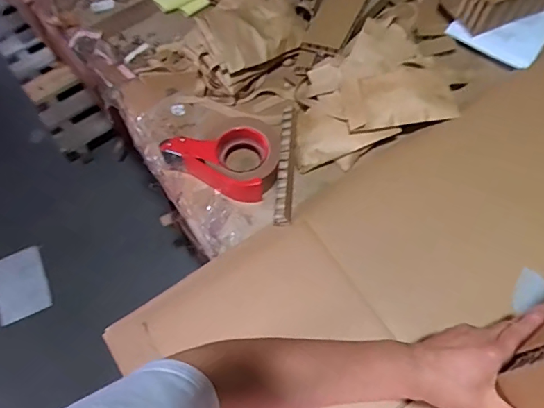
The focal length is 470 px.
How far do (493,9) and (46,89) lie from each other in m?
1.714

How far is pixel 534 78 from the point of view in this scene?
82.4cm

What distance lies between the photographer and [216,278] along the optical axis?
2.044 feet

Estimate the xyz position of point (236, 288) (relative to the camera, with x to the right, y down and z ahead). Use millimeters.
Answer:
(-47, 111, 622)

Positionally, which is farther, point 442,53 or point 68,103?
point 68,103

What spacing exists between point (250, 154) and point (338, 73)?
0.211 meters

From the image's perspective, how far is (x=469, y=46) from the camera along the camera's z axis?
85.0 centimetres

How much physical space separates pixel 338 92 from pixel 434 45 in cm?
21.6

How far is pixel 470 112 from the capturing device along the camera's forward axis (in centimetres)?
79.6

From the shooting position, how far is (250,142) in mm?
765

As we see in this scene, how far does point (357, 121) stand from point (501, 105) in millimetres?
270

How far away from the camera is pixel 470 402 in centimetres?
43.5

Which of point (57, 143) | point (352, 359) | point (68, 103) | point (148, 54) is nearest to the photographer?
point (352, 359)

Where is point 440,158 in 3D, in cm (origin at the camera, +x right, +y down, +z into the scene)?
(28.0, -7.6, 78.3)

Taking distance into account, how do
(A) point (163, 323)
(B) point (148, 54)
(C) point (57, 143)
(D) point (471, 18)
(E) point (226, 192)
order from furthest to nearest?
1. (C) point (57, 143)
2. (B) point (148, 54)
3. (D) point (471, 18)
4. (E) point (226, 192)
5. (A) point (163, 323)

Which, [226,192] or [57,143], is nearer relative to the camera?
[226,192]

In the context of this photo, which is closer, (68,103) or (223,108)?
(223,108)

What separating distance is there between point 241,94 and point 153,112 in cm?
16.3

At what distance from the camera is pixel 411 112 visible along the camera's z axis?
2.437ft

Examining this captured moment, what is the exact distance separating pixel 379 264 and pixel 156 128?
0.450m

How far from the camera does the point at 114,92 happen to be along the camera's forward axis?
916 millimetres

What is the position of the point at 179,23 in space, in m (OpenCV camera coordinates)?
(-0.206, -0.401, 1.051)

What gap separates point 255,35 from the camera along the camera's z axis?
2.700 feet
